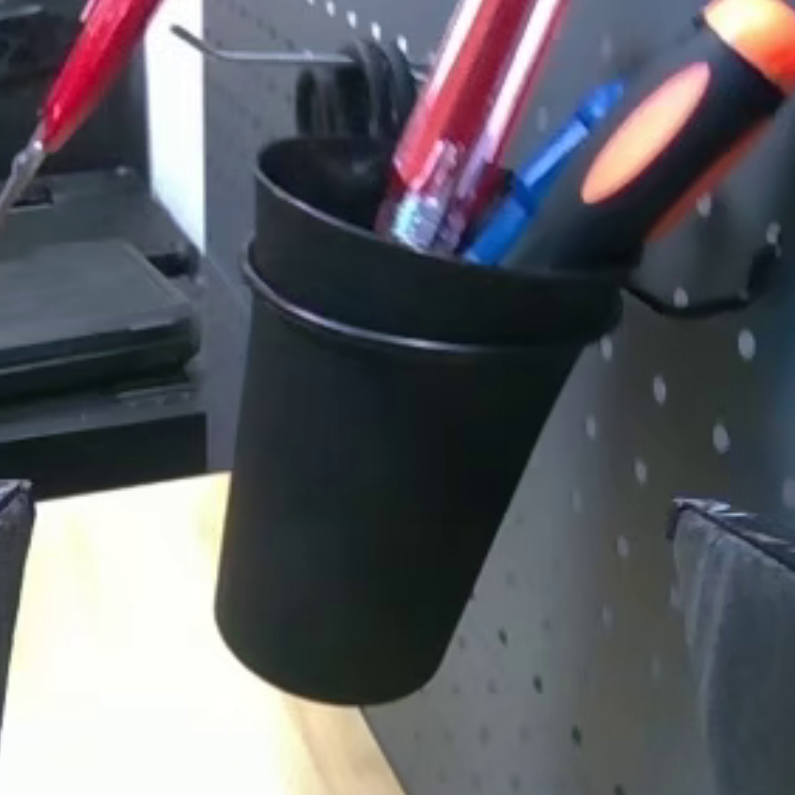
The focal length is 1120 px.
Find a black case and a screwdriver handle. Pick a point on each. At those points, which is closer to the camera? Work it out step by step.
Black case: at (74, 314), depth: about 100.1 cm
Screwdriver handle: at (694, 108), depth: about 20.4 cm
Compare the depths: 20.4 < 100.1
Answer: screwdriver handle
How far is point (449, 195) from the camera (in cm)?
25.6
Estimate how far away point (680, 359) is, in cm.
27.2
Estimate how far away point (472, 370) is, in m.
0.217
